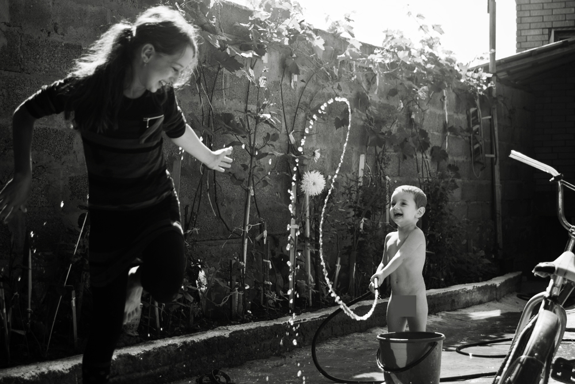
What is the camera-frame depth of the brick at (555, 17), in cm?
1180.5
